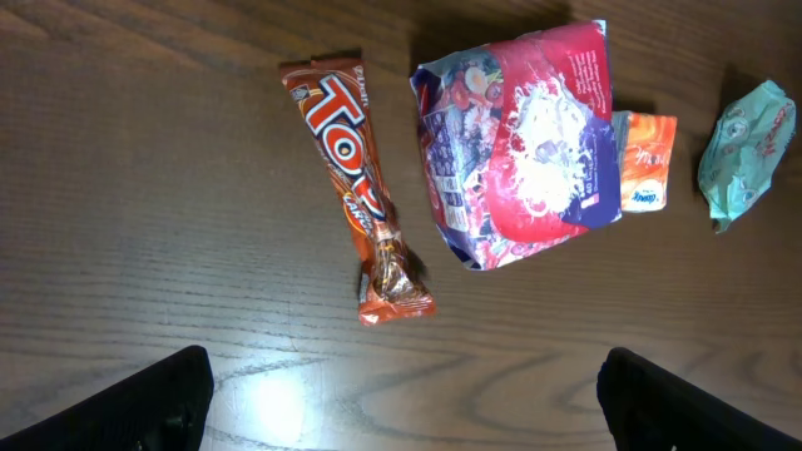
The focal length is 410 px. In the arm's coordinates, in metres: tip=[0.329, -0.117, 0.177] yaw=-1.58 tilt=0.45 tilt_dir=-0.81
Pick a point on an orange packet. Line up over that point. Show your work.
Orange packet: at (323, 83)
Going straight down, the gripper lands at: (311, 235)
Offset right in the picture ≈ 0.006 m
Offset up in the picture ≈ 0.093 m
Picture right, in the arm's axes = (cos(yaw), sin(yaw)) = (cos(-1.58), sin(-1.58)) = (-0.009, -1.000)
Picture up, in the arm's axes = (-sin(yaw), cos(yaw)) = (1.000, -0.009)
Move = offset right * picture right + offset up * picture up = 0.006 * (-0.009, -1.000) + 0.093 * (1.000, -0.009) = (0.093, -0.007) m
Target = tip + move = (0.329, -0.117) + (0.093, -0.007) = (0.422, -0.124) m
Distance to move = sqrt(0.093^2 + (-0.007)^2) = 0.093 m
Already lined up (within 0.02 m)? 0.093 >= 0.02, so no
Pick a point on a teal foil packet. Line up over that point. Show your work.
Teal foil packet: at (753, 133)
Going straight down, the gripper lands at: (311, 235)
Offset right in the picture ≈ 0.354 m
Offset up in the picture ≈ 0.077 m
Picture right, in the arm's axes = (cos(yaw), sin(yaw)) = (cos(-1.58), sin(-1.58)) = (-0.009, -1.000)
Picture up, in the arm's axes = (-sin(yaw), cos(yaw)) = (1.000, -0.009)
Move = offset right * picture right + offset up * picture up = 0.354 * (-0.009, -1.000) + 0.077 * (1.000, -0.009) = (0.074, -0.355) m
Target = tip + move = (0.329, -0.117) + (0.074, -0.355) = (0.403, -0.472) m
Distance to move = sqrt(0.074^2 + (-0.355)^2) = 0.363 m
Already lined up (within 0.02 m)? 0.363 >= 0.02, so no
